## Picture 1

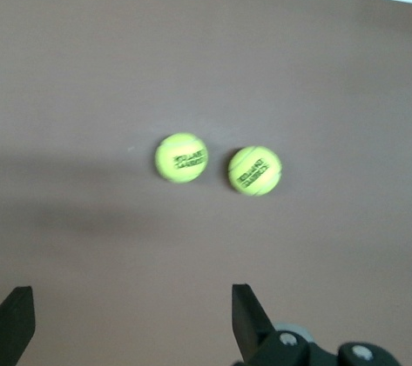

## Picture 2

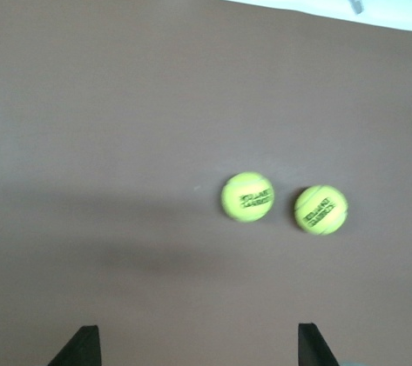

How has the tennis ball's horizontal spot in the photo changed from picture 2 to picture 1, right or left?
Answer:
left
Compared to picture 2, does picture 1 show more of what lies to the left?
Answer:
no
